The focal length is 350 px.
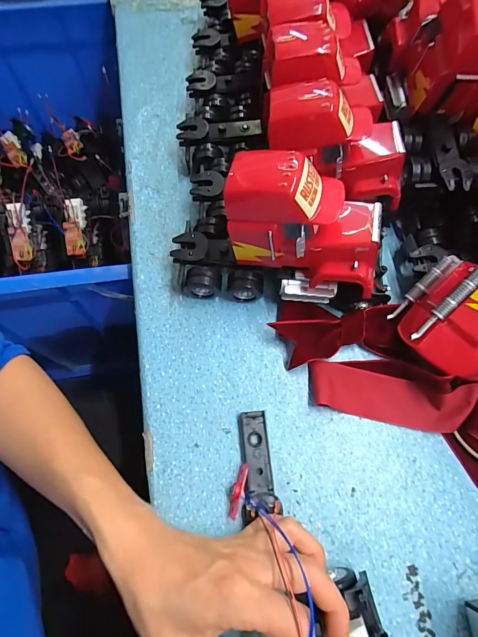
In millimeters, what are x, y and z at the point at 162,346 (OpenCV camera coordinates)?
(-69, 25, 320)

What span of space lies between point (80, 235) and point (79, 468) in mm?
348

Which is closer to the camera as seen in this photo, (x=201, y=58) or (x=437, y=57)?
(x=437, y=57)

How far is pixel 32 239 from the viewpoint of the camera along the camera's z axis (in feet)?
1.642

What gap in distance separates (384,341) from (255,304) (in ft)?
0.399

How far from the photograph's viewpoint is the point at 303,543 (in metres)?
0.234

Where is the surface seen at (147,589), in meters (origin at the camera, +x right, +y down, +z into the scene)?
(-0.053, 0.157, 0.205)

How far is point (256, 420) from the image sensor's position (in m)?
0.294

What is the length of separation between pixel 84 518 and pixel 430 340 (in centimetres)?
28.0

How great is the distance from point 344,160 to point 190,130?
16.6cm

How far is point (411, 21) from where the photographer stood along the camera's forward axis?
34.4 cm

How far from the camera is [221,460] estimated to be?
28.8cm

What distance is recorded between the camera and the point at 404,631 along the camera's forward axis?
250 millimetres

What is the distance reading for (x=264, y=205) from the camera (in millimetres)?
248

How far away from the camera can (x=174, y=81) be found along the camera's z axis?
444mm

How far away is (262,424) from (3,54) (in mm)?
696

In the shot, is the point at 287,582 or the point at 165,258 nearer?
the point at 287,582

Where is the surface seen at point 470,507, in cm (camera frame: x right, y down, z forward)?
(18.3, 14.9, 28.0)

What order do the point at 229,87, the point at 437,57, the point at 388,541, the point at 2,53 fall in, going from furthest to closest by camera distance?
the point at 2,53
the point at 229,87
the point at 437,57
the point at 388,541

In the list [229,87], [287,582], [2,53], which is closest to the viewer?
[287,582]

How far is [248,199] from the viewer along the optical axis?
246mm

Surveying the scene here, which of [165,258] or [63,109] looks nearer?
[165,258]

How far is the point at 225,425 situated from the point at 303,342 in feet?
0.319
